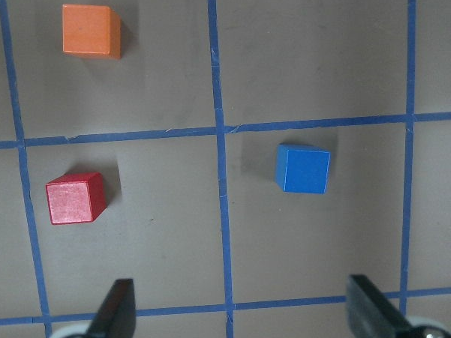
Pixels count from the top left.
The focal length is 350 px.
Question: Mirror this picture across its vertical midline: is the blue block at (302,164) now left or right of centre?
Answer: left

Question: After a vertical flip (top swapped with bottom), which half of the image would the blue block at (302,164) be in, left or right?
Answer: right

